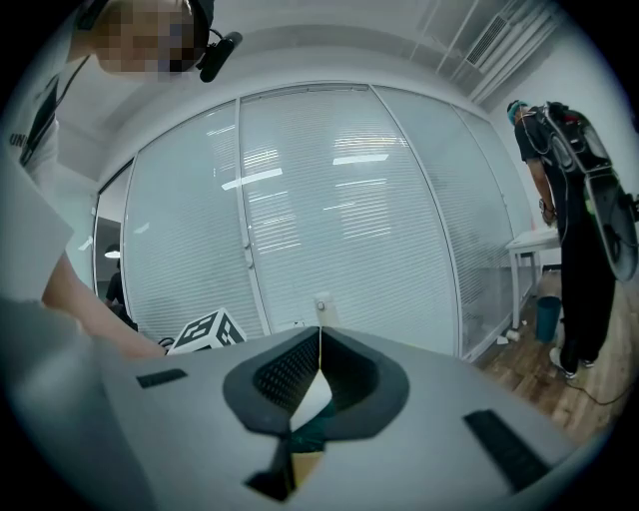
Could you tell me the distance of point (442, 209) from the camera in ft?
2.283

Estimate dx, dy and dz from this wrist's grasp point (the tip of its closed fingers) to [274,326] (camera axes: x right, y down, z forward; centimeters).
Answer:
(-19.2, 27.1, 49.0)

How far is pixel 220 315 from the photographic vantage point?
14.9 cm

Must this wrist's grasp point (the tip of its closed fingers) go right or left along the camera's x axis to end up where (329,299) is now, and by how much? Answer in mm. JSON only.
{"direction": "right", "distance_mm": 35}

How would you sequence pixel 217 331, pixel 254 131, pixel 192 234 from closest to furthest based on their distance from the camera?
pixel 217 331, pixel 192 234, pixel 254 131

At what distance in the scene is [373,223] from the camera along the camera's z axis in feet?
2.189

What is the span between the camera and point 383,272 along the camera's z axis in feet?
2.135

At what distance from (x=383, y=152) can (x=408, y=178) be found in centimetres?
20.0

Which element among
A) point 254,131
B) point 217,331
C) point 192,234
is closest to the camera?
point 217,331

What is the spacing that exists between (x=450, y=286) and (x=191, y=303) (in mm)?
1352

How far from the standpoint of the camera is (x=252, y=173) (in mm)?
653

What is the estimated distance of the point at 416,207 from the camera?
69.1cm

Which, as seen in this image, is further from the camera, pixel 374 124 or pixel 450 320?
pixel 374 124

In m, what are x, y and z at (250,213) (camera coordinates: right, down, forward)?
(-0.318, -0.178, 0.635)

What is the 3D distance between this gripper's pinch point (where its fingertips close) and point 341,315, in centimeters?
56.8

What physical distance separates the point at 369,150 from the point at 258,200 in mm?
643

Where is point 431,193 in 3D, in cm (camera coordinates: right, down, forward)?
(63.0, -33.4, 70.0)

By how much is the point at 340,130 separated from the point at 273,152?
1.316ft

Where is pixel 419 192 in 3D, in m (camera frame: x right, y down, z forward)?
(0.545, -0.329, 0.701)

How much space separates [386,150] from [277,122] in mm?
650

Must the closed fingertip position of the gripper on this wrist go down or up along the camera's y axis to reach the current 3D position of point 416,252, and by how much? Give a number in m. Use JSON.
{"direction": "up", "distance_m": 0.054}

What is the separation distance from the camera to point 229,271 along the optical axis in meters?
0.603

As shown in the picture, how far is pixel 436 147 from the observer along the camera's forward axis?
73.8 centimetres

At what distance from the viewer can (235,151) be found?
65.5cm

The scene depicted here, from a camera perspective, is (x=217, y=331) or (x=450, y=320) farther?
(x=450, y=320)

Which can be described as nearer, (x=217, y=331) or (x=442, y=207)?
(x=217, y=331)

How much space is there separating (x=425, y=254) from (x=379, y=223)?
29.7cm
